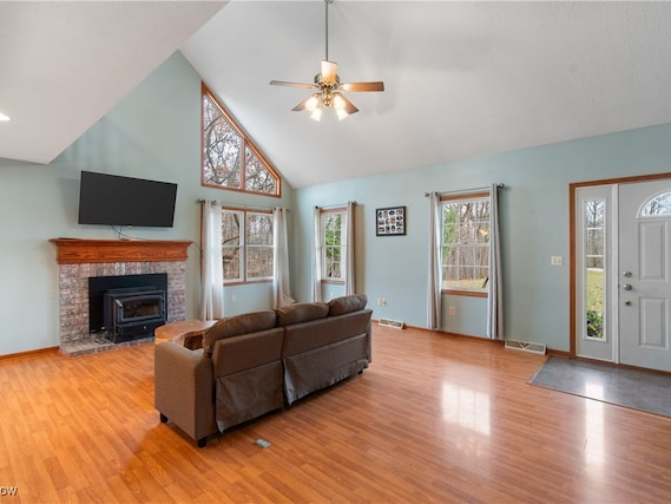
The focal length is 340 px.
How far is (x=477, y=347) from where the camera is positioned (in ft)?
15.5

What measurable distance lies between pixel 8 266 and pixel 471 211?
6252mm

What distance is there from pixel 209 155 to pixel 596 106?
5.75 meters

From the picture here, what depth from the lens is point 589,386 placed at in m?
3.38

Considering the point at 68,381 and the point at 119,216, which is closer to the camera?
the point at 68,381

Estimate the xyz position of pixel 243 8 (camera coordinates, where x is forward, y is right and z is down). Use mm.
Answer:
(4227, -1171, -3079)

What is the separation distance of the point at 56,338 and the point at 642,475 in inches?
239

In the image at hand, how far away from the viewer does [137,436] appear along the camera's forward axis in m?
2.42

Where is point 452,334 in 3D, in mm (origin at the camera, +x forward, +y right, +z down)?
(5289, 1821, 1293)

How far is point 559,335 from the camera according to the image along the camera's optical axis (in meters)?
4.35

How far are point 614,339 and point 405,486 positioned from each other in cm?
352

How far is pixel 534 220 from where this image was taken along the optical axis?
4.54 meters

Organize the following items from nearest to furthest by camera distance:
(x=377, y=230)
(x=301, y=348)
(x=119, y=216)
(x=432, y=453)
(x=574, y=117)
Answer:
(x=432, y=453) → (x=301, y=348) → (x=574, y=117) → (x=119, y=216) → (x=377, y=230)

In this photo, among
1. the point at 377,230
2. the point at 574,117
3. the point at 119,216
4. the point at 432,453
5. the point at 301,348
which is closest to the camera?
the point at 432,453

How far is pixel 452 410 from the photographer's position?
2882 mm

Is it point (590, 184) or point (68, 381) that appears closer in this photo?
point (68, 381)

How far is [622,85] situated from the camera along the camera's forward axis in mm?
3499

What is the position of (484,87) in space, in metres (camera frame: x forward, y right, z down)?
(4.01, 1.75, -1.94)

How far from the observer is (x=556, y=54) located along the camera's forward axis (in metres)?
3.42

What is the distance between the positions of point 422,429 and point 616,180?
12.1ft

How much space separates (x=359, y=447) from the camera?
91.1 inches

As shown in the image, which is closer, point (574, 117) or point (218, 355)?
point (218, 355)

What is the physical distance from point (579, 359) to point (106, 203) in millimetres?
6535
